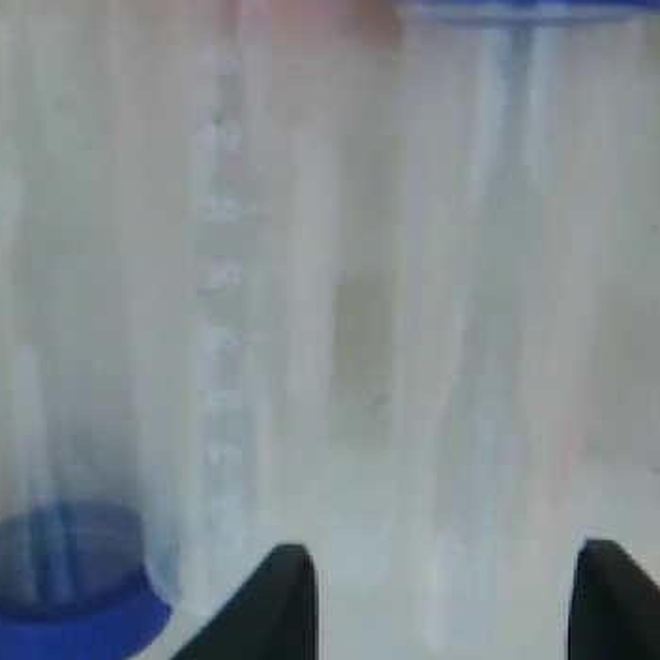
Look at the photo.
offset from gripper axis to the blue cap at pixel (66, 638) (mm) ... left by 62, then down by 23
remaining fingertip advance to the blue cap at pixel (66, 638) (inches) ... 1.1
